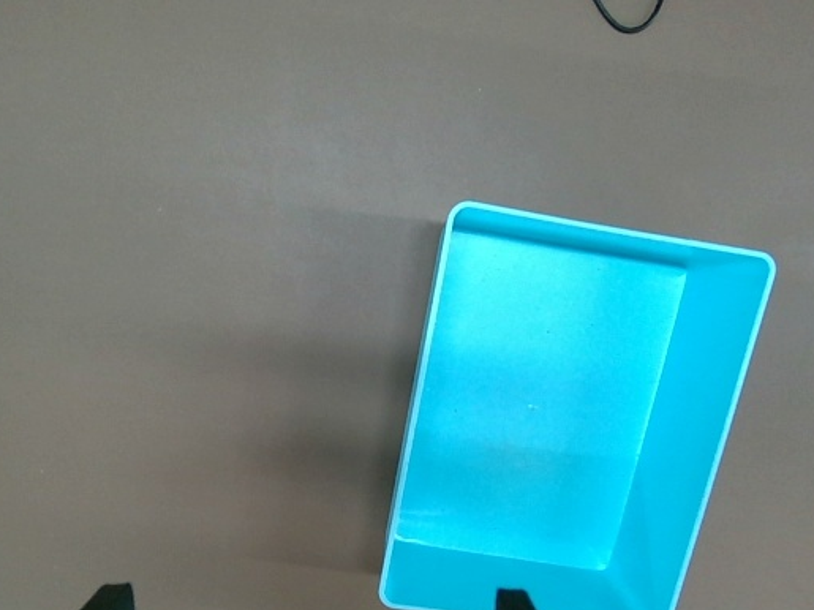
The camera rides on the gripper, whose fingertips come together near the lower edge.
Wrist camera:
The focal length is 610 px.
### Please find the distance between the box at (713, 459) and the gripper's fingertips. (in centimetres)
43 cm

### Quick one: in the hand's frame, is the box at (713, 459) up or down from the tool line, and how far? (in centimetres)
4 cm down

